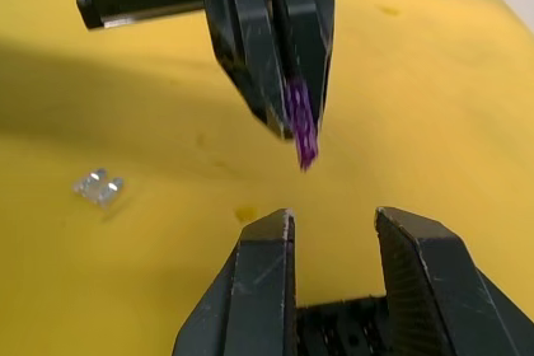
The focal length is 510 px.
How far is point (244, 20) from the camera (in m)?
0.129
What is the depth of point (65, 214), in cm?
22.4
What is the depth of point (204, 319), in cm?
6.8
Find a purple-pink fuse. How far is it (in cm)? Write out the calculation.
Location: (296, 97)
Edges: (291, 78), (311, 161)
Size in the image = √((311 − 291)² + (161 − 78)²) = 85 px
True size ≈ 2.1 cm
Depth = focal length × true size ÷ size in the image = 510 × 2.1 ÷ 85 = 12.6 cm
